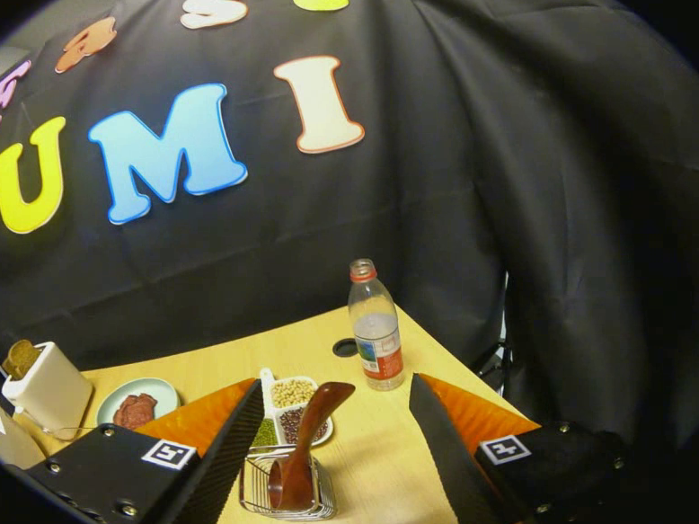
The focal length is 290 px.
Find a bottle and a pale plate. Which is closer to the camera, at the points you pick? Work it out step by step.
Bottle: at (370, 301), depth ≈ 32.0 cm
Pale plate: at (154, 386), depth ≈ 42.2 cm
Depths: 32.0 < 42.2
Closer: bottle
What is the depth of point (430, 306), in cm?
71.7
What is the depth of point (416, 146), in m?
0.642
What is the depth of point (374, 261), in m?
0.711
